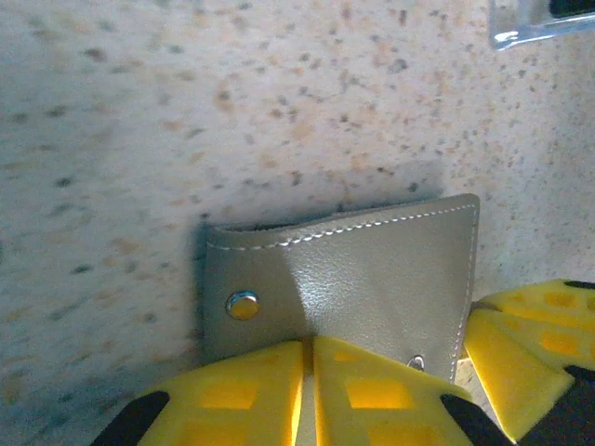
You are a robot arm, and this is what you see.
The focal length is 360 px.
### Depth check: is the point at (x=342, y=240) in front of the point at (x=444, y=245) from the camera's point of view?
yes

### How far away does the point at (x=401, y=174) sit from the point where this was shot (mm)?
roughly 110 mm

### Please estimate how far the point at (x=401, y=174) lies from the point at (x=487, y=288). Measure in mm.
roughly 89 mm

